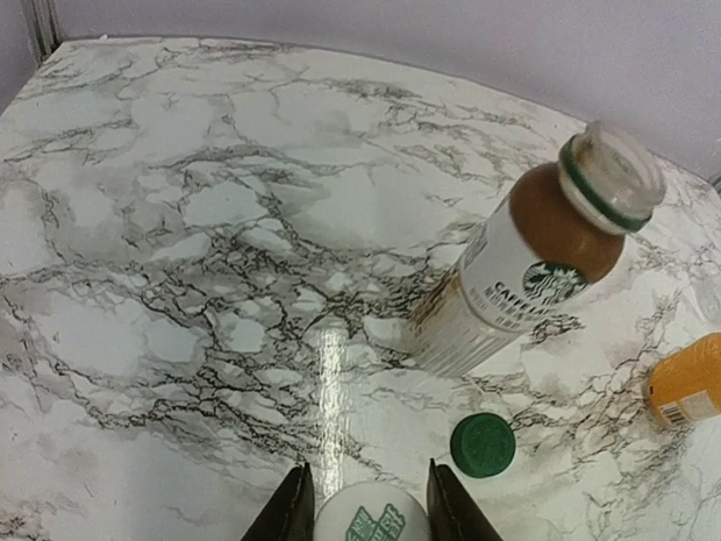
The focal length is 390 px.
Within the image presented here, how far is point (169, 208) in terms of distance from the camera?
0.822 feet

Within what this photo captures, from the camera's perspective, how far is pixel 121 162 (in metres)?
0.26

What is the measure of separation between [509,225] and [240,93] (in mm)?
293

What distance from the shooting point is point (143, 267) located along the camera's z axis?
22.5cm

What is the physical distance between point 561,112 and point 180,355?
1.871ft

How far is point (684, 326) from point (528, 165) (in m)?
0.25

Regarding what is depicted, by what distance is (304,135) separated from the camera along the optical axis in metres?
0.32

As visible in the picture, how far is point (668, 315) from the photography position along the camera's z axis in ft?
1.05

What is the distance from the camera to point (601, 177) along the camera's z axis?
4.15 inches

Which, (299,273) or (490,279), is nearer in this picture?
(490,279)

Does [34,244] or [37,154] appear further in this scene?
[37,154]

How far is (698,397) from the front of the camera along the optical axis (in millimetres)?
208

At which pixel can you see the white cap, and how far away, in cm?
[372,526], 7.8 cm

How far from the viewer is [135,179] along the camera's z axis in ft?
0.84

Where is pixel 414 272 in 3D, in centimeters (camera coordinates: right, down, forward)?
(3.7, 0.2, 27.0)

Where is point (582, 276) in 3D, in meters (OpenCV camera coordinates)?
(0.079, 0.002, 0.125)

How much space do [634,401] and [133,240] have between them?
15.74 inches

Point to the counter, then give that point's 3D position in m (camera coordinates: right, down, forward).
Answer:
(164, 226), at (-0.133, -0.030, 0.243)

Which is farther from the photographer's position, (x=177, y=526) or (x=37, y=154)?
(x=37, y=154)

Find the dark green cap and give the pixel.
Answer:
(482, 443)
